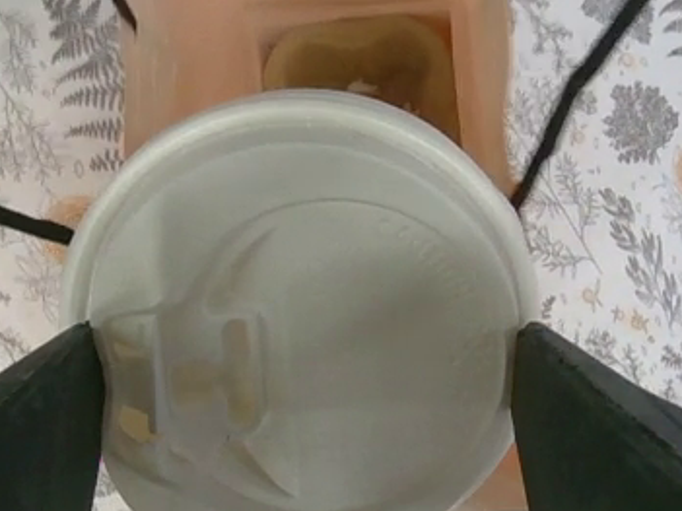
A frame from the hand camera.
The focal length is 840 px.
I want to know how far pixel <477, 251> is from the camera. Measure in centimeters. Somewhere near 14.3 cm.
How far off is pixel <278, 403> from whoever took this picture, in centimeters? 14.5 cm or so.
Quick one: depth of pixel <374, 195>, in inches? It's roughly 5.5 in from the lens.
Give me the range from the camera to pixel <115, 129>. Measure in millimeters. It's about 486 mm away.
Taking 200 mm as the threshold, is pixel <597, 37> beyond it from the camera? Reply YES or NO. YES
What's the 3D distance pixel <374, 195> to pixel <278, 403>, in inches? Roughly 1.5 in.
